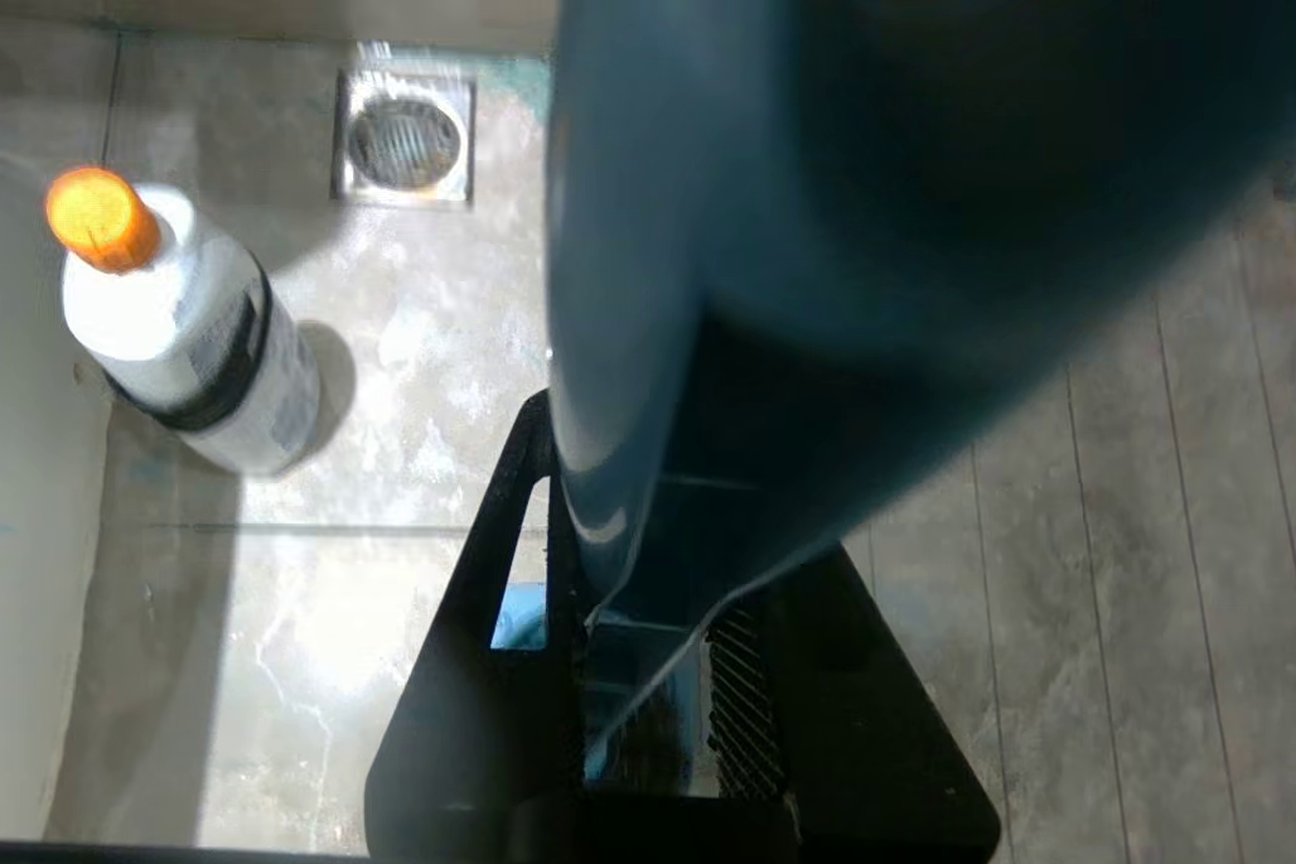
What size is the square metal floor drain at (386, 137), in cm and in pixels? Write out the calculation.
Physical size ≈ 9.8 cm
Edges: (336, 134), (472, 143)
Size in the image = √((472 - 336)² + (143 - 134)²) = 136 px
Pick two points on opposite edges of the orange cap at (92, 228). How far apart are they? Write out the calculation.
Physical size ≈ 3.0 cm
Edges: (71, 250), (132, 189)
Size in the image = √((132 - 71)² + (250 - 189)²) = 86 px
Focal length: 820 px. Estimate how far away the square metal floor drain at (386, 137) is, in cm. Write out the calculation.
Distance from the camera = focal length × physical size / size in the image = 820 × 9.8 / 136 = 59.1 cm
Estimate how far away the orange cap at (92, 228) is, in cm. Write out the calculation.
Distance from the camera = focal length × physical size / size in the image = 820 × 3.0 / 86 = 28.6 cm
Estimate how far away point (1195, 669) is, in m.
0.562
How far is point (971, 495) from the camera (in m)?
0.574
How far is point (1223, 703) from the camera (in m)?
0.559
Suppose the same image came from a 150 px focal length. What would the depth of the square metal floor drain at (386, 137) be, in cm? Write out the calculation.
Distance from the camera = focal length × physical size / size in the image = 150 × 9.8 / 136 = 10.8 cm
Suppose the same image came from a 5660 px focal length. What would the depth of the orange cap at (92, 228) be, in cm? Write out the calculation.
Distance from the camera = focal length × physical size / size in the image = 5660 × 3.0 / 86 = 197.4 cm
